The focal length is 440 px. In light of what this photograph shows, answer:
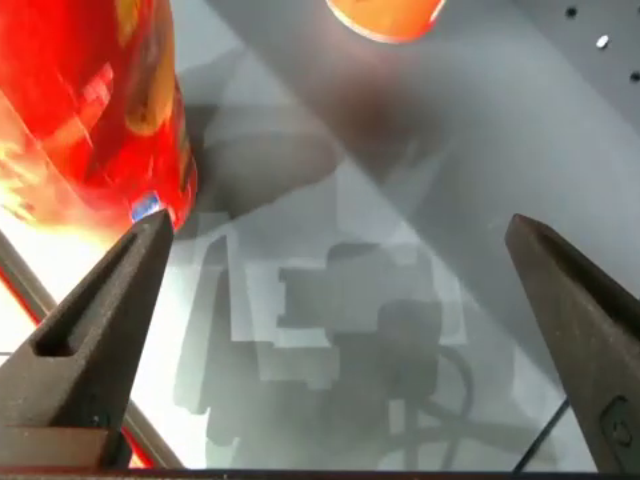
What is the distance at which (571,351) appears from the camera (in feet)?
0.31

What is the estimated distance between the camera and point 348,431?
0.18 meters

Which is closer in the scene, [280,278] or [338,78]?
[280,278]

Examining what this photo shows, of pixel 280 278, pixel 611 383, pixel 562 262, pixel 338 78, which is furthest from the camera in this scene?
pixel 338 78

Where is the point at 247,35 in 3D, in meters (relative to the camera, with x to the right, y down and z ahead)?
(-0.039, -0.109, 0.230)

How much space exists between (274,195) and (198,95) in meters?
0.06

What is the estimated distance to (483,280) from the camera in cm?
22.0

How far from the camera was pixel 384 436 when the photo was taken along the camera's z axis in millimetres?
183

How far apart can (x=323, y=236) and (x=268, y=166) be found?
0.04 meters

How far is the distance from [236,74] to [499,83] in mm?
155

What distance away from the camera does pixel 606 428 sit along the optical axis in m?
0.08

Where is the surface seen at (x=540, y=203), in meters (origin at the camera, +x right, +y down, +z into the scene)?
(0.124, -0.021, 0.245)

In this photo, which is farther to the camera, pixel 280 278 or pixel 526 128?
pixel 526 128

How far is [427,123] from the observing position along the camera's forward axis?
24.1 cm

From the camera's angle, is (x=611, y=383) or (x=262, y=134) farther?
(x=262, y=134)

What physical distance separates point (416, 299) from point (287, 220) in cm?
7.2

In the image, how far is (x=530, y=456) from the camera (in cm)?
19.7

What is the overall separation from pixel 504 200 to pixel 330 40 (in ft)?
0.43

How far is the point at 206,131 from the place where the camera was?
8.16 inches

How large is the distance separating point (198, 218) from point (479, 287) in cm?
14.0

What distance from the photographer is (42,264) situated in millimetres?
175

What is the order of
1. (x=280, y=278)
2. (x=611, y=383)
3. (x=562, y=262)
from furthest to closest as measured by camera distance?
(x=280, y=278)
(x=562, y=262)
(x=611, y=383)

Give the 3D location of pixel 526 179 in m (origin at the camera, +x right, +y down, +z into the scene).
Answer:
(0.117, -0.034, 0.248)
